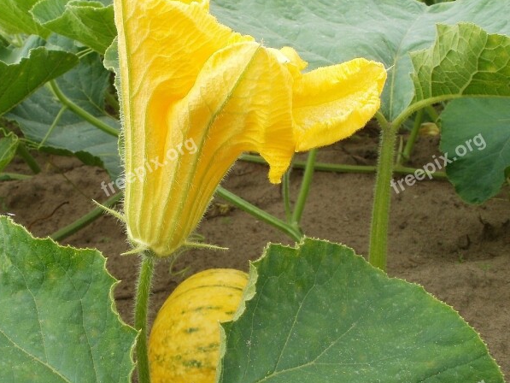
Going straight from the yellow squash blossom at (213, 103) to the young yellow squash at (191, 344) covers twenty centimetres.
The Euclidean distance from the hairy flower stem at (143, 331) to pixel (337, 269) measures eleven centimetres.
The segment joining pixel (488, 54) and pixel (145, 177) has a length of twenty-two centimetres.
